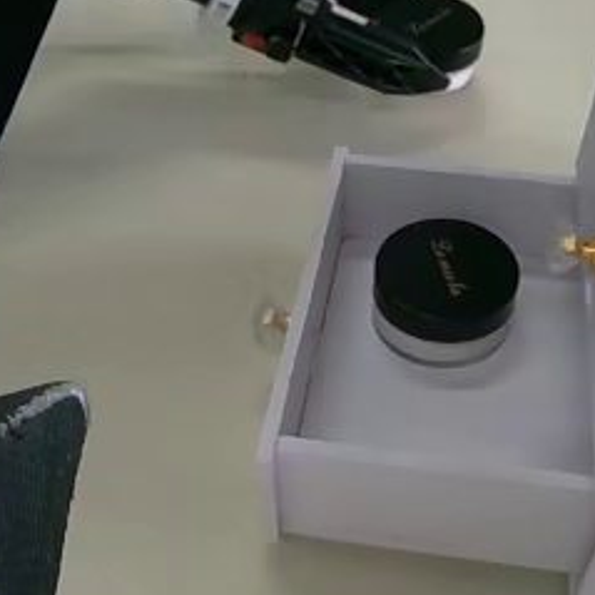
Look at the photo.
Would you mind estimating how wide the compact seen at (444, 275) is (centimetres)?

4.6 cm

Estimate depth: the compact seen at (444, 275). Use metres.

0.326 m

